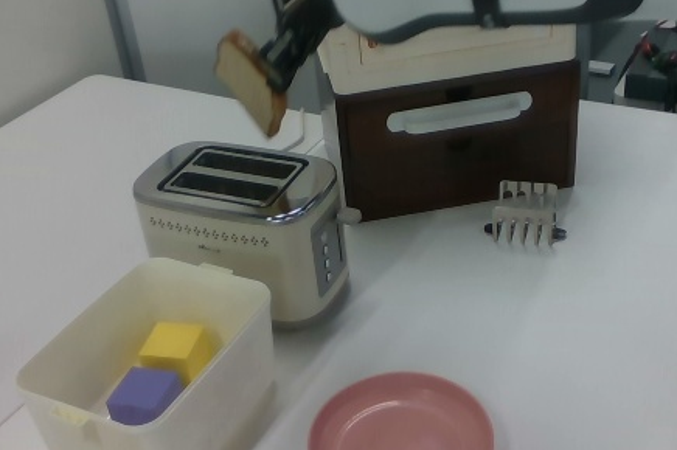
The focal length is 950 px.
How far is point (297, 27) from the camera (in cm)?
94.3
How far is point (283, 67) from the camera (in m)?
0.97
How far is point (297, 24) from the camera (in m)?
0.94
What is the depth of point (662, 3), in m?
0.68
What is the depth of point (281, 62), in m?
0.95
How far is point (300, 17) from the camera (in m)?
0.93
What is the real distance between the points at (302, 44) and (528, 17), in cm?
33.4
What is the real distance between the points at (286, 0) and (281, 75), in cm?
8.8
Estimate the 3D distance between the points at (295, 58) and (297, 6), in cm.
8.1
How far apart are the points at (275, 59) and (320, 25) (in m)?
0.06
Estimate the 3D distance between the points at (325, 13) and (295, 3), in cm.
3.1
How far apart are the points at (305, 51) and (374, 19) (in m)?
0.24
